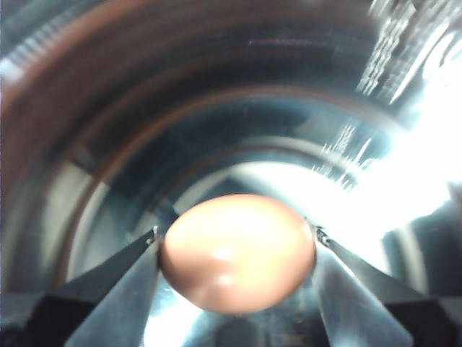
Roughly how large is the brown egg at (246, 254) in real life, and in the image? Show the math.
True span ≈ 5.5 cm
Opposite edges: (161, 254), (314, 254)
Span in pixels = 314 - 161 = 153 px
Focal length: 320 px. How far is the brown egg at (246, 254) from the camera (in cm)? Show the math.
Distance = focal length * true span / span in pixels = 320 * 5.5 / 153 = 11.5 cm
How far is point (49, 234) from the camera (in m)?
0.136
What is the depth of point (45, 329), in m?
0.068
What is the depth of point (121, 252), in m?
0.105
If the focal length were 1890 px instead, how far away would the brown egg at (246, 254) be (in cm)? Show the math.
Distance = focal length * true span / span in pixels = 1890 * 5.5 / 153 = 67.9 cm
